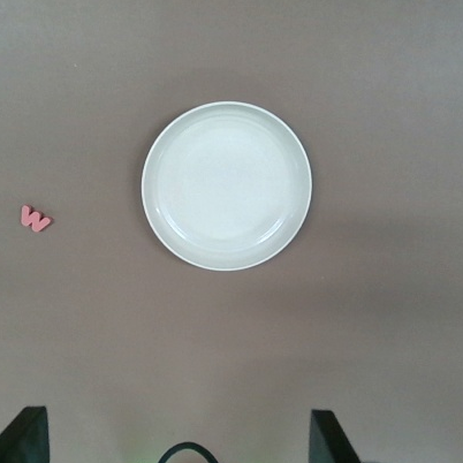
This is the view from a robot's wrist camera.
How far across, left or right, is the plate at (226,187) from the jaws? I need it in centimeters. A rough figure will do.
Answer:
right: 3 centimeters
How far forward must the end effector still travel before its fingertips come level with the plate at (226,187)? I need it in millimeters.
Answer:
389 millimeters
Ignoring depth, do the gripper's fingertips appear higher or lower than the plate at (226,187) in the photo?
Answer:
lower
